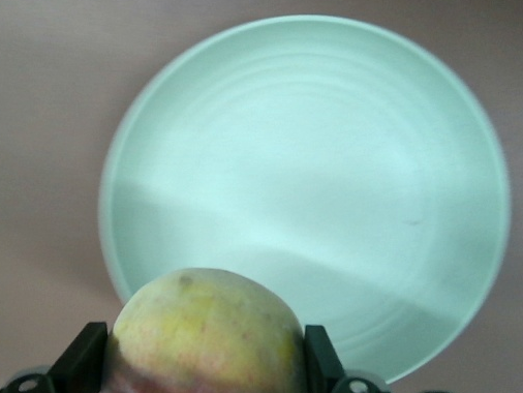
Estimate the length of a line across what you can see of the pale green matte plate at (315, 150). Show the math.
True size: about 22.7 cm
Edges: (121, 124), (506, 243)
Apparent size = sqrt((506 - 121)^2 + (243 - 124)^2) = 403 px
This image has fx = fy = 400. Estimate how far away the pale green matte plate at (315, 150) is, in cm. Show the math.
Distance from the camera = focal length * true size / apparent size = 400 * 22.7 / 403 = 22.5 cm
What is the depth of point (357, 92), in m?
0.228
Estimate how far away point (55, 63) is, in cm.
24.1
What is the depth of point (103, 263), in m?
0.264
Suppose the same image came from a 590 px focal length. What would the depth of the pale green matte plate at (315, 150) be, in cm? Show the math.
Distance from the camera = focal length * true size / apparent size = 590 * 22.7 / 403 = 33.2 cm
